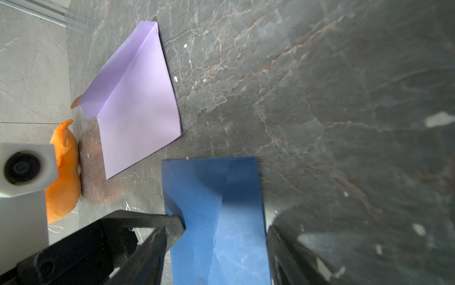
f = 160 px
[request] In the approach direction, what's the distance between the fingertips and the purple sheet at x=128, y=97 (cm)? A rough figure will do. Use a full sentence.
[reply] The remaining forward travel before the fingers are even with the purple sheet is 14 cm.
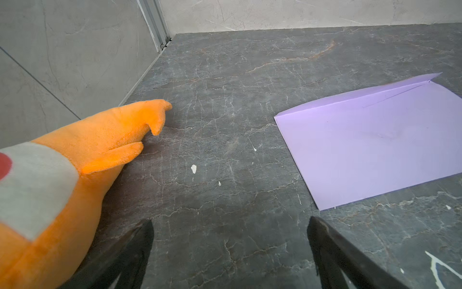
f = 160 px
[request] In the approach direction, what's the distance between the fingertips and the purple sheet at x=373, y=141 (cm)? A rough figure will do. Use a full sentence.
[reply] The remaining forward travel before the fingers are even with the purple sheet is 9 cm.
